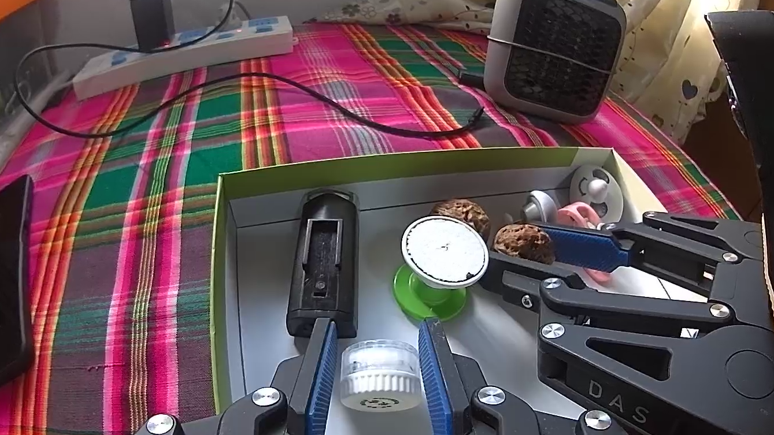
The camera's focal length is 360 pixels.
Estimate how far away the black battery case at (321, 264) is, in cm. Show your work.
True size ~ 2.5 cm
Endpoints: (294, 264), (357, 265)
Size in pixels = sqrt((357 - 294)**2 + (265 - 264)**2) = 63 px
Depth = focal length * true size / size in pixels = 360 * 2.5 / 63 = 14.3 cm
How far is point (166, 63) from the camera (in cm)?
28.6
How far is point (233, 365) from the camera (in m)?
0.110
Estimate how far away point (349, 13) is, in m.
0.406
